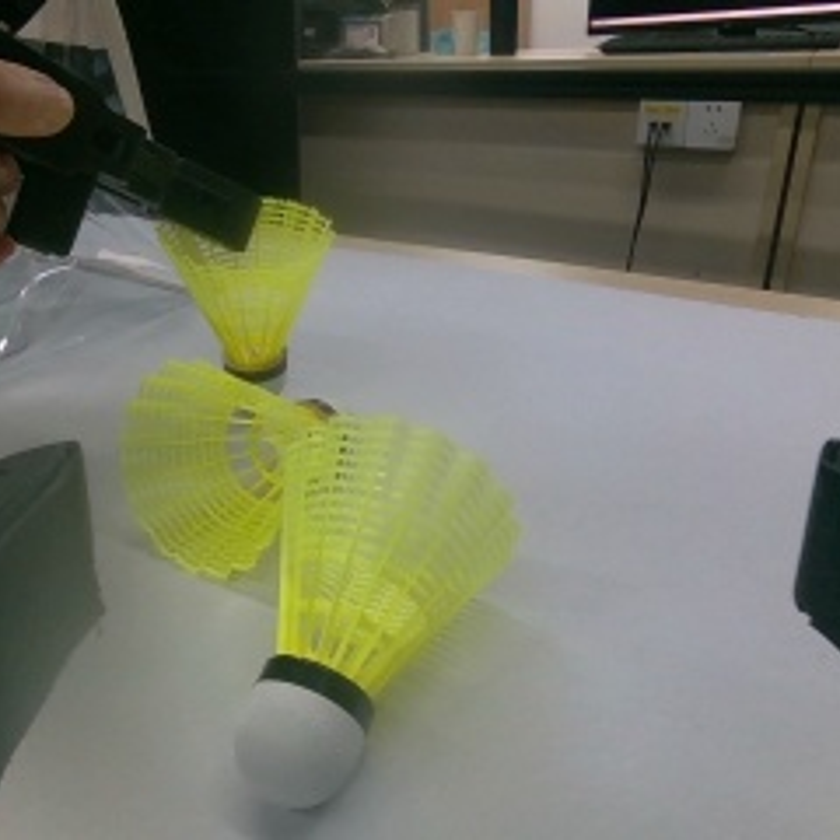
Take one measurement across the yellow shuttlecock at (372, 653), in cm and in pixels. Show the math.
Actual span ≈ 7.7 cm
Edges: (349, 779), (415, 428)
Span in the image = √((415 - 349)² + (779 - 428)²) = 357 px
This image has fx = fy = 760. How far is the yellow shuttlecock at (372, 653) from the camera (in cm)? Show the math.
Depth = focal length · actual span / span in the image = 760 · 7.7 / 357 = 16.4 cm
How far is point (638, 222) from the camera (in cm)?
150.2
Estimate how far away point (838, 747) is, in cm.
16.5
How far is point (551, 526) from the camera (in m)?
0.242
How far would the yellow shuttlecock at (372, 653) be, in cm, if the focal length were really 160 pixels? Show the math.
Depth = focal length · actual span / span in the image = 160 · 7.7 / 357 = 3.5 cm
